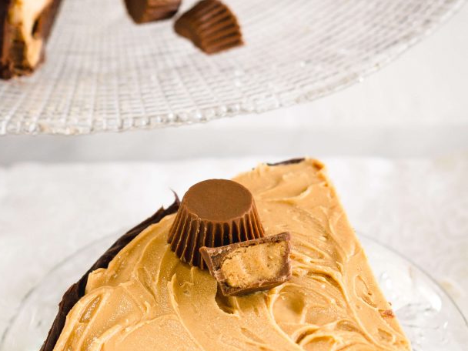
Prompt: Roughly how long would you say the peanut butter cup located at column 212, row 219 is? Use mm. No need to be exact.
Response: 29 mm

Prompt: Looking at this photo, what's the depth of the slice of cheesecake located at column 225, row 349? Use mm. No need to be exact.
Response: 413 mm

